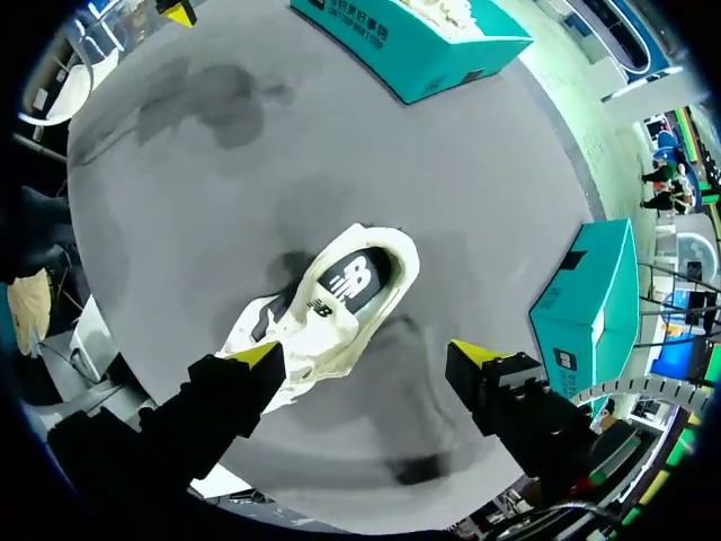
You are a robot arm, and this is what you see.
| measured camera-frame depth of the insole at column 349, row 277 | 24.9cm |
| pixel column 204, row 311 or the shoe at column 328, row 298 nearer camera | The shoe at column 328, row 298 |
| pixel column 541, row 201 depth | 35.5cm |
